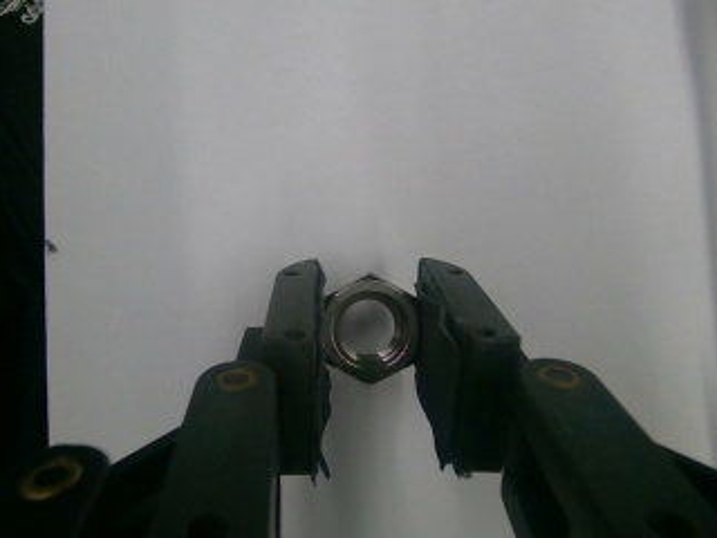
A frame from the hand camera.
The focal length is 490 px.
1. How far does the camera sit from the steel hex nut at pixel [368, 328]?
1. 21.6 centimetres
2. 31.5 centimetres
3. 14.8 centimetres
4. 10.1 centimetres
4.
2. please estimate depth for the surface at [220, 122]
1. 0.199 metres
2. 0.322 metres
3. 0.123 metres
3.
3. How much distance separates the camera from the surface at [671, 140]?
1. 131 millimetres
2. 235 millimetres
1.
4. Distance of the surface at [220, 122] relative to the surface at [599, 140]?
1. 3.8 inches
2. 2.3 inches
1.
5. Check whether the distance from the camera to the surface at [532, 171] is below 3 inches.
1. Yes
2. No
2.
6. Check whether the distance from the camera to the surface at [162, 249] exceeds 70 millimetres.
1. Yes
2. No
1.
